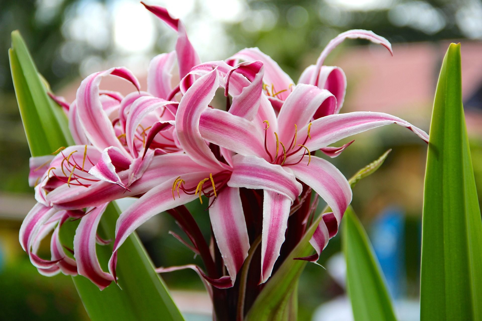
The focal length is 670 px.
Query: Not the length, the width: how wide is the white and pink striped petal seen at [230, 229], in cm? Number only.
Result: 2.6
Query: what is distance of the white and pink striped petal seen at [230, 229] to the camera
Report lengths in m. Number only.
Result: 0.527
